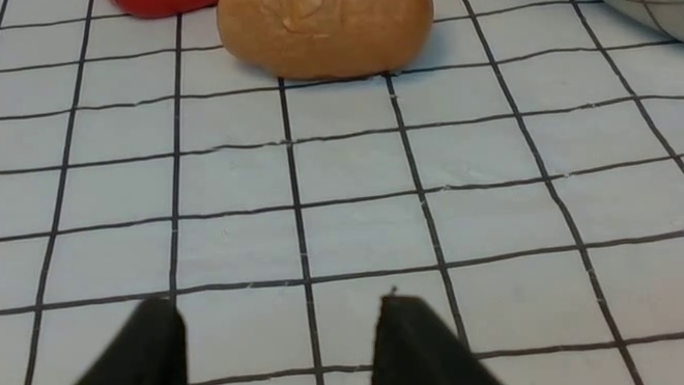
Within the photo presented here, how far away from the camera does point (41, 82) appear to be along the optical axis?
41.4 cm

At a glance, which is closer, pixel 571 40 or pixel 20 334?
pixel 20 334

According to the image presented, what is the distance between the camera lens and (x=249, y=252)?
1.083 ft

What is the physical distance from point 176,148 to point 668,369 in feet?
0.641

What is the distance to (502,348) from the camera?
0.976 feet

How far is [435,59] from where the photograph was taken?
0.412 metres

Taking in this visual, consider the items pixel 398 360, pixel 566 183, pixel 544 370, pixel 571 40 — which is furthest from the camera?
pixel 571 40

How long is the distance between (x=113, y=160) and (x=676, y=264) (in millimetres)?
210

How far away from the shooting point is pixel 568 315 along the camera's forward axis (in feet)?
1.003

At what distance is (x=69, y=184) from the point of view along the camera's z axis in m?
0.362

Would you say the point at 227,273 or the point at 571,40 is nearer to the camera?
the point at 227,273

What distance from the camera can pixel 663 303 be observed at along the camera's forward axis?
12.16 inches

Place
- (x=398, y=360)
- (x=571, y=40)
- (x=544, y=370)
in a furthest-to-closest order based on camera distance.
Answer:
1. (x=571, y=40)
2. (x=544, y=370)
3. (x=398, y=360)

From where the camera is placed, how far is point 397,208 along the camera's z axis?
345 mm

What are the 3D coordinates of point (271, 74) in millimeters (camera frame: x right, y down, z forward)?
(-31, -52, 410)

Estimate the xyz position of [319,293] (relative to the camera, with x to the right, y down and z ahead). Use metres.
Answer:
(-0.008, 0.033, 0.315)

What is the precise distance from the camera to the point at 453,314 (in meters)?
0.307

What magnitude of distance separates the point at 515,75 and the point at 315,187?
10.6 cm

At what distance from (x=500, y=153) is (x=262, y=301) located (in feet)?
0.372

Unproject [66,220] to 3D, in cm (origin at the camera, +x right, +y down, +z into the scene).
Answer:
(-10.3, 1.1, 34.5)

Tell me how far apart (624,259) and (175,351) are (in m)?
0.247

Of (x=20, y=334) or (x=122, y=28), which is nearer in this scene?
(x=20, y=334)

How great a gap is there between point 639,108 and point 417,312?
294mm
